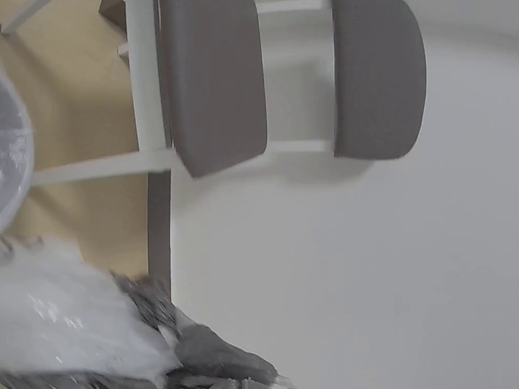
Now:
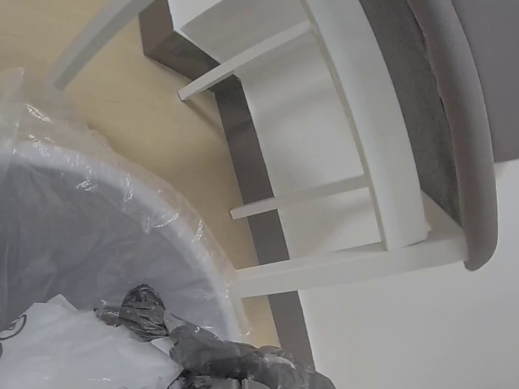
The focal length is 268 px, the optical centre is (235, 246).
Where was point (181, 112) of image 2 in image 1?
[115, 64]
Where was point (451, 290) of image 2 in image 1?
[294, 267]
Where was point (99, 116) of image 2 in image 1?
[41, 51]
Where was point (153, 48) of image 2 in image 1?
[107, 8]
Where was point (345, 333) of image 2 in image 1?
[200, 283]
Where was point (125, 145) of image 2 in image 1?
[54, 76]
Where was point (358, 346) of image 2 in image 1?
[209, 298]
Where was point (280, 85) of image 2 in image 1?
hidden
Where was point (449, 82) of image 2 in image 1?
[166, 46]
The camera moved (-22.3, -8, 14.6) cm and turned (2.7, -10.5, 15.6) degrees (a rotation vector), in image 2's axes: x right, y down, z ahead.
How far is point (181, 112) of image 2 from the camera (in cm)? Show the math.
Match in image 1: (115, 64)
Lens distortion: too large to triangulate
Estimated depth: about 59.5 cm
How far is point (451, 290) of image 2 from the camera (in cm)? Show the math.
Match in image 1: (294, 267)
Lens distortion: too large to triangulate
Estimated depth: about 54.3 cm
